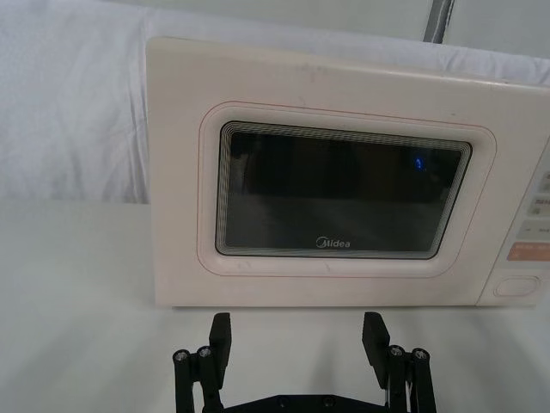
Work out which of pixel (56,134) and pixel (436,77) is closer to the camera.
(A) pixel (436,77)
(B) pixel (56,134)
A
0.7 meters: is pixel (506,310) farther than that from the camera?
(A) No
(B) Yes
A
So is pixel (288,291) further from the camera than 0.45 meters, would you say?
(A) No
(B) Yes
A
Work out how far pixel (207,222) is from the camera's viewpoint.
(A) 0.300 meters
(B) 0.424 meters
(C) 0.598 meters
A
Guess how far pixel (357,208) is from the lens.
(A) 0.202 meters
(B) 0.321 meters
B
How far off is pixel (400,251) from whoever took this picture?
(A) 1.576 meters
(B) 0.350 meters
(C) 0.165 meters
(D) 0.742 meters
B
How far do you reckon pixel (436,77) is from pixel (506,310)?
(A) 0.421 meters
(B) 0.299 meters
B
